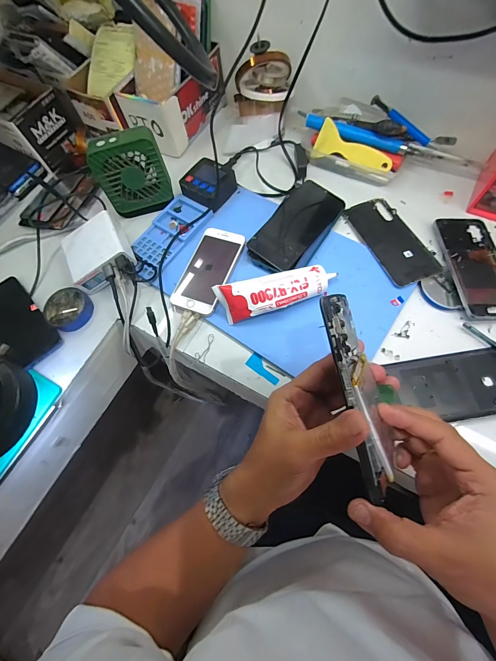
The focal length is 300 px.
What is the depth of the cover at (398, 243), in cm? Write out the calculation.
Edges: (363, 202), (422, 280)
True size across the line of sight ≈ 14.0 cm
Size in pixels = √((422 − 363)² + (280 − 202)²) = 98 px
Depth = focal length × true size ÷ size in pixels = 300 × 14.0 ÷ 98 = 42.9 cm
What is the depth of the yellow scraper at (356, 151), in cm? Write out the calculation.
Edges: (317, 135), (391, 169)
True size across the line of sight ≈ 12.7 cm
Size in pixels = √((391 − 317)² + (169 − 135)²) = 81 px
Depth = focal length × true size ÷ size in pixels = 300 × 12.7 ÷ 81 = 47.0 cm
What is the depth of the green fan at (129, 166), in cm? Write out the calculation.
Edges: (114, 132), (145, 214)
True size across the line of sight ≈ 13.1 cm
Size in pixels = √((145 − 114)² + (214 − 132)²) = 88 px
Depth = focal length × true size ÷ size in pixels = 300 × 13.1 ÷ 88 = 44.7 cm
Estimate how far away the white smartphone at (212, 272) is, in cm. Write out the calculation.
Edges: (225, 230), (187, 311)
True size across the line of sight ≈ 12.6 cm
Size in pixels = √((225 − 187)² + (311 − 230)²) = 89 px
Depth = focal length × true size ÷ size in pixels = 300 × 12.6 ÷ 89 = 42.5 cm
